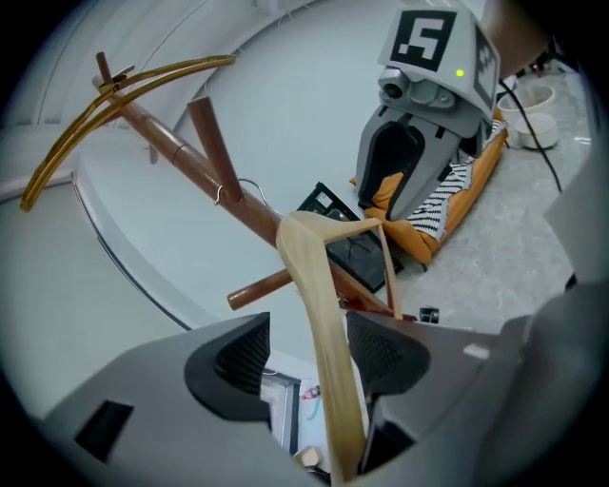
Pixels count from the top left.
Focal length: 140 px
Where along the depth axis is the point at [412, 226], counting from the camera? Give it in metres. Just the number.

0.786

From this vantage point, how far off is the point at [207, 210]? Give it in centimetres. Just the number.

95.3

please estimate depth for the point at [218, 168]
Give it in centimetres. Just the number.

10.2

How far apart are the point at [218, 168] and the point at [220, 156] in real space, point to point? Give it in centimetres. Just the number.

1.2

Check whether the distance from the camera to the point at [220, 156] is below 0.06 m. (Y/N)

N

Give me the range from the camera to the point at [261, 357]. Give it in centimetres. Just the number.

7.5

